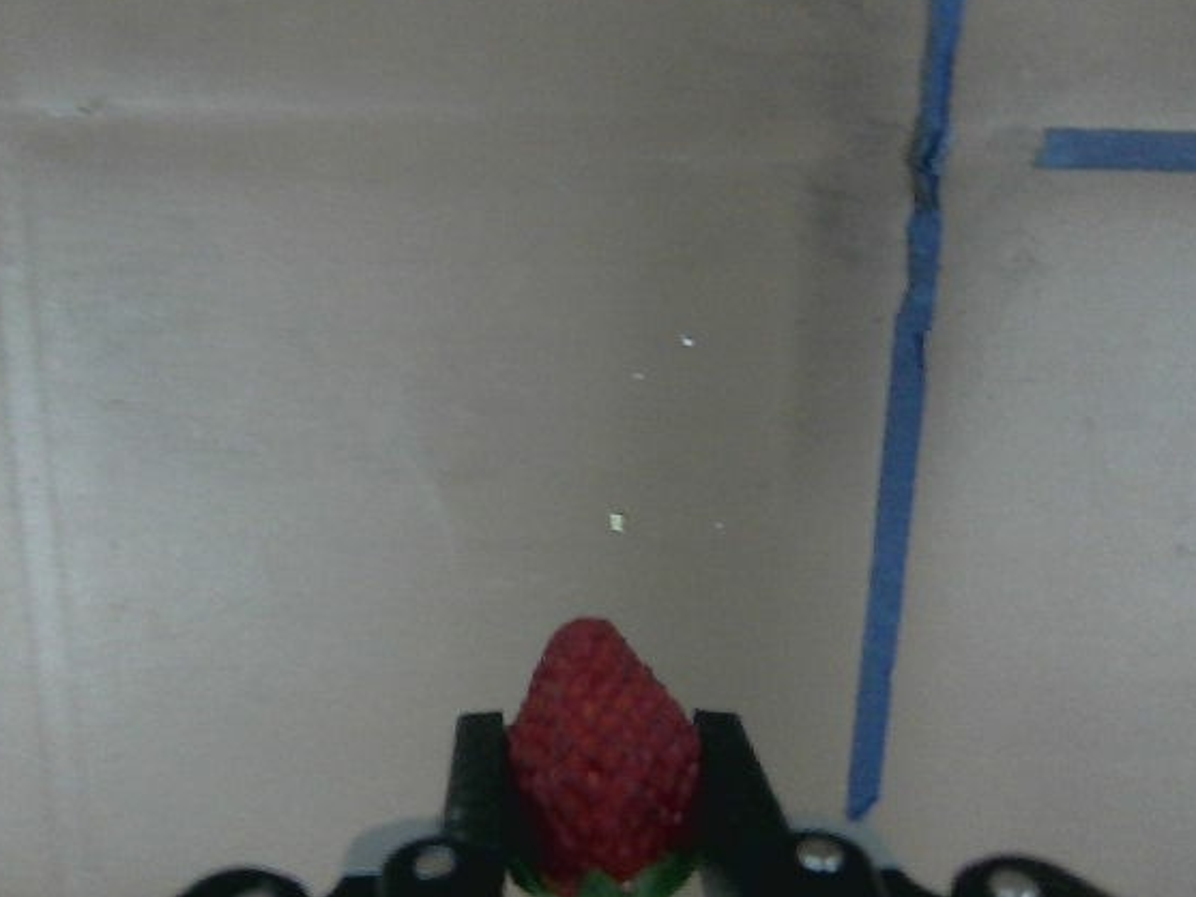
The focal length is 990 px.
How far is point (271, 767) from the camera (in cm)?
29.3
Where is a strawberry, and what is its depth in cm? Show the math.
Location: (602, 743)
Opposite edges: (512, 763), (698, 763)
Apparent size = 698 - 512 = 186 px
Physical size: about 2.6 cm
Distance = focal length * physical size / apparent size = 990 * 2.6 / 186 = 13.8 cm
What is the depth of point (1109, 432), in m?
0.272
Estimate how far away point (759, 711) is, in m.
0.290
